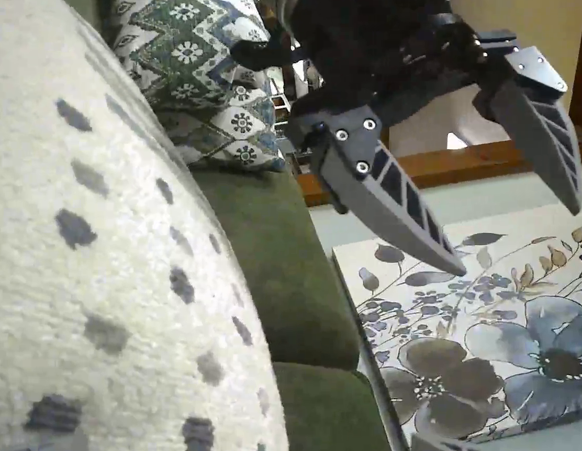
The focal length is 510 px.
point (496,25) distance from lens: 3.10 m
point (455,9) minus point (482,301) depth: 2.13 m
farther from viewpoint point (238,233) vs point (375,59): point (238,233)
